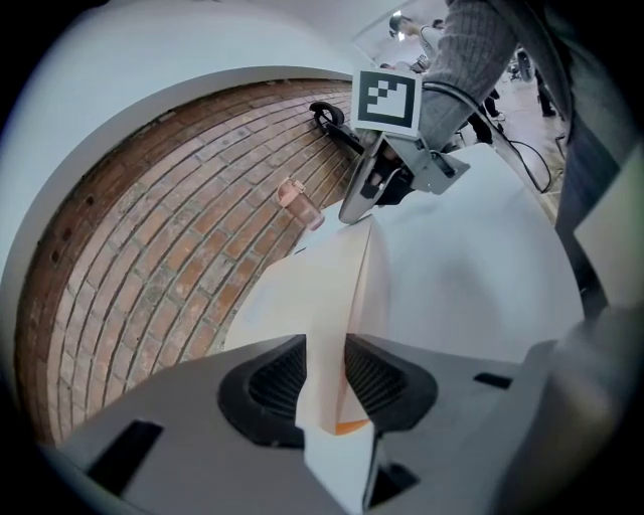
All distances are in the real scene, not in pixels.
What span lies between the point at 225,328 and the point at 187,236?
280 mm

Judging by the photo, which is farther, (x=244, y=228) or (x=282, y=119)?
(x=282, y=119)

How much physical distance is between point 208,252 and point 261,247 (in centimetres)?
16.0

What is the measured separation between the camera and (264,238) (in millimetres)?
479

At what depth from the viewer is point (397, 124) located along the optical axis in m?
0.095

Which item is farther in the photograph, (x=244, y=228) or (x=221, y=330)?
(x=244, y=228)

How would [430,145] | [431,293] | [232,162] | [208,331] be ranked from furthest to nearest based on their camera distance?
[232,162] > [208,331] > [431,293] > [430,145]

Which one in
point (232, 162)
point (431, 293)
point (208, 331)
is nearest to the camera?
point (431, 293)

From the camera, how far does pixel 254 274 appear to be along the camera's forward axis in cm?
44.5

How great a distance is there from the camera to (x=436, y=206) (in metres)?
0.247

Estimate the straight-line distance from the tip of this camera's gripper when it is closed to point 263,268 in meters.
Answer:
0.410

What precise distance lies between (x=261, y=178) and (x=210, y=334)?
1.738ft

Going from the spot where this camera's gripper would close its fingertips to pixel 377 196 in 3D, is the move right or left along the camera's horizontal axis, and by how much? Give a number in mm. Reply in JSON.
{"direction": "right", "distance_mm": 56}

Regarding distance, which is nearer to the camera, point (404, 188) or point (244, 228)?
point (404, 188)

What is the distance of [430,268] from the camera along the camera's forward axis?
190 mm

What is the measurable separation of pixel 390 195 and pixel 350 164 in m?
0.821

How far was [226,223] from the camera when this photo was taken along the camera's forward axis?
40.4 cm

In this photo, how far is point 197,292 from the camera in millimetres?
334

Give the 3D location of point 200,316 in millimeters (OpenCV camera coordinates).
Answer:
(-335, 161, 329)

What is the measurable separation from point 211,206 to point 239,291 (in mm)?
268

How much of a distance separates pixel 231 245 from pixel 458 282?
516mm

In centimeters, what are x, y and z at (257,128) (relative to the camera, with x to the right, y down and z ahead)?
(-27.2, -53.0, 47.4)

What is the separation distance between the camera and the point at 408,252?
0.758ft

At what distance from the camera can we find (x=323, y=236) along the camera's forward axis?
17.91 inches

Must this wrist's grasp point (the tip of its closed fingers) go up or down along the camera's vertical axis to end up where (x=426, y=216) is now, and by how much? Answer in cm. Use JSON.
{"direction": "up", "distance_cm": 13.1}

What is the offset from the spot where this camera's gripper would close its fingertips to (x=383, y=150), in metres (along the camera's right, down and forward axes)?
(0.053, -0.163, 0.019)

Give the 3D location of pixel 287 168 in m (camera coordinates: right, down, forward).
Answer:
(-0.149, -0.367, 0.558)
